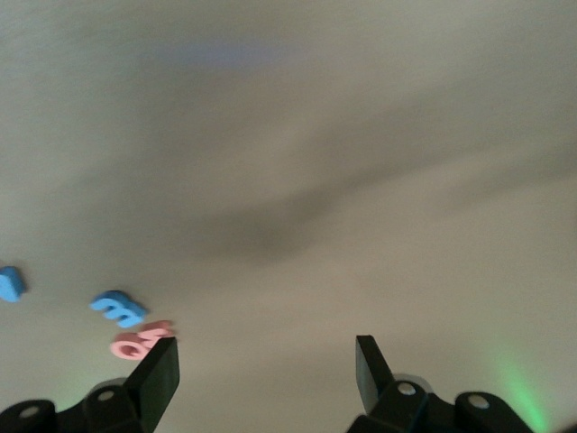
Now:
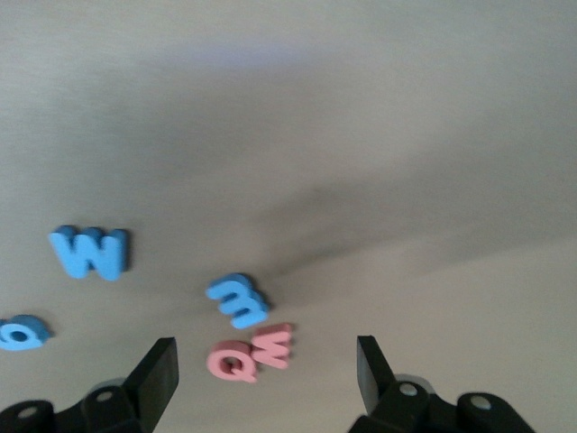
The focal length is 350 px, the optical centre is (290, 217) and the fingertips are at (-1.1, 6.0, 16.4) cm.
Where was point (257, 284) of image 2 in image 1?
[132, 297]
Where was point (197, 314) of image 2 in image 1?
[92, 318]
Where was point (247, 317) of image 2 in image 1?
[128, 320]
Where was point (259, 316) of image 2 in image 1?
[137, 319]
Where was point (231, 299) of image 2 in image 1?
[110, 310]
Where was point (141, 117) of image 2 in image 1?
out of view
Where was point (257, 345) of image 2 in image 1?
[143, 337]
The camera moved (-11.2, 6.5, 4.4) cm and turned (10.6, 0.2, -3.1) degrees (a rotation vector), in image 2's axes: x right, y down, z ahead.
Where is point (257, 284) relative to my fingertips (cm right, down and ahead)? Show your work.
Match in image 1: (132, 297)
Lens distortion: small
Corrected for the turn = (132, 297) rotated by (-10.6, -0.2, 3.1) degrees = (115, 360)
Disparity in x = 115 - 257 = -142 px
Pixels from centre = 115 - 290 = -175 px
Depth = (focal length · move right - pixels from centre · move ahead) / disparity = (350 · (-11.2) - (-175) · 4.4) / (-142) = (-3920 - (-770)) / (-142) = -3150 / (-142) = 22.2 cm
Right of the camera = (x - centre x) · depth / focal length = (257 - 290) · 22.2 / 350 = -2.1 cm
Down from the camera = (y - centre y) · depth / focal length = (284 - 217) · 22.2 / 350 = 4.2 cm
From the fingertips = (right, down, depth) - fingertips = (-2.1, 4.2, 22.2) - (-1.1, 6.0, 16.4) = (-1.0, -1.8, 5.8) cm
Between the fingers? no
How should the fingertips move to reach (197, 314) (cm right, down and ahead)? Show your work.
Match in image 1: (92, 318)
Lens distortion: small
Corrected for the turn = (92, 318) rotated by (-10.6, -0.2, 3.1) degrees = (69, 381)
Disparity in x = 69 - 197 = -128 px
Pixels from centre = 69 - 290 = -221 px
Depth = (focal length · move right - pixels from centre · move ahead) / disparity = (350 · (-11.2) - (-221) · 4.4) / (-128) = (-3920 - (-972.4)) / (-128) = -2947.6 / (-128) = 23.0 cm
Right of the camera = (x - centre x) · depth / focal length = (197 - 290) · 23.0 / 350 = -6.1 cm
Down from the camera = (y - centre y) · depth / focal length = (314 - 217) · 23.0 / 350 = 6.4 cm
From the fingertips = (right, down, depth) - fingertips = (-6.1, 6.4, 23.0) - (-1.1, 6.0, 16.4) = (-5.0, 0.4, 6.6) cm
Between the fingers? no
